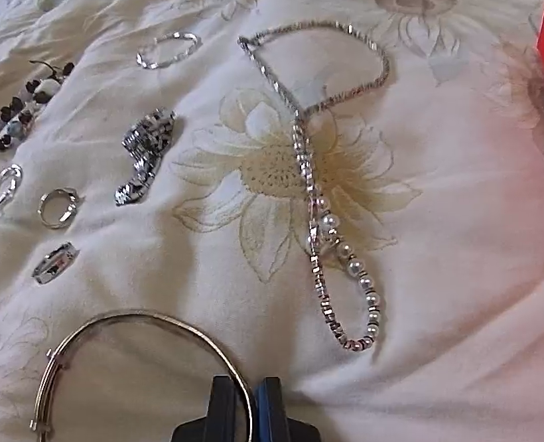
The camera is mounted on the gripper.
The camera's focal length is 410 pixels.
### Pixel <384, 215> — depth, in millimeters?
125 mm

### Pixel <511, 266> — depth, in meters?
0.106 m

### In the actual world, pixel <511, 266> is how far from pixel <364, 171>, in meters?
0.057 m

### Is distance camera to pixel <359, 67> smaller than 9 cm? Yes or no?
no

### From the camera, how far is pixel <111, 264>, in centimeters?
13.1 cm

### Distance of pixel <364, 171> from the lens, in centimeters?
13.6 cm

